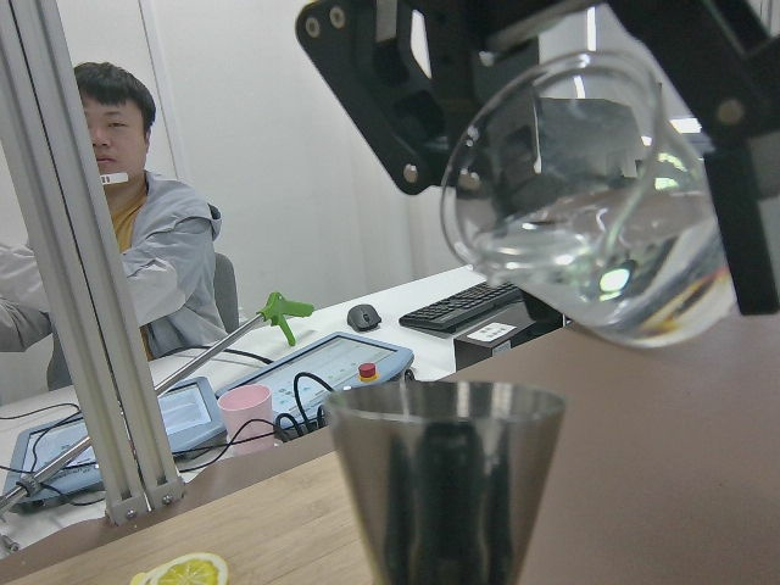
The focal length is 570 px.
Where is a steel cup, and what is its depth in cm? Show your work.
Pixel: (445, 482)
Edges: (346, 483), (545, 483)
Size in the image = 545 − 346 = 199 px
Actual size ≈ 4.5 cm
Depth = focal length × actual size / size in the image = 570 × 4.5 / 199 = 12.9 cm
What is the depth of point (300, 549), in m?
0.453
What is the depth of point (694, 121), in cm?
14.4
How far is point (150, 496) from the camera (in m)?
0.536
